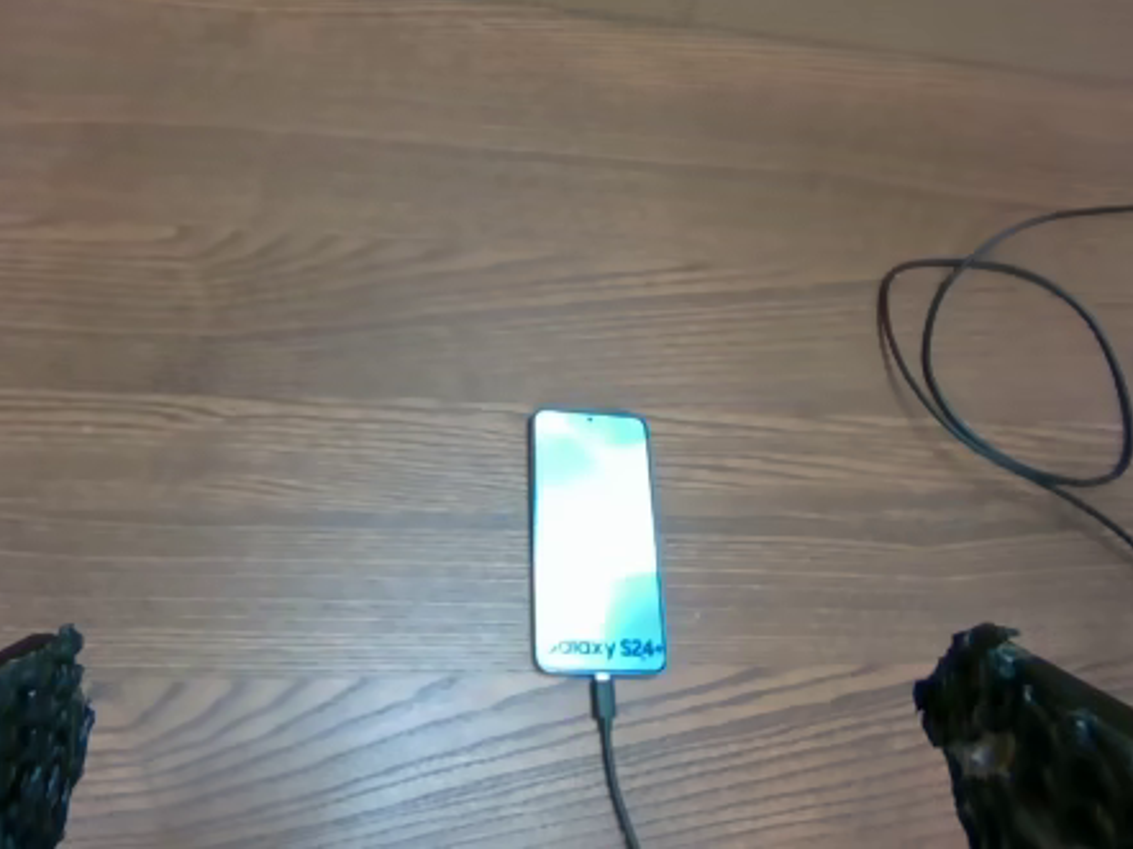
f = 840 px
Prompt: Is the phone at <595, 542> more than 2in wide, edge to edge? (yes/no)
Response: yes

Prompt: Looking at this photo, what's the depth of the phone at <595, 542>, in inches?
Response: approximately 19.4in

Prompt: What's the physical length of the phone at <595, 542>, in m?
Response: approximately 0.157m

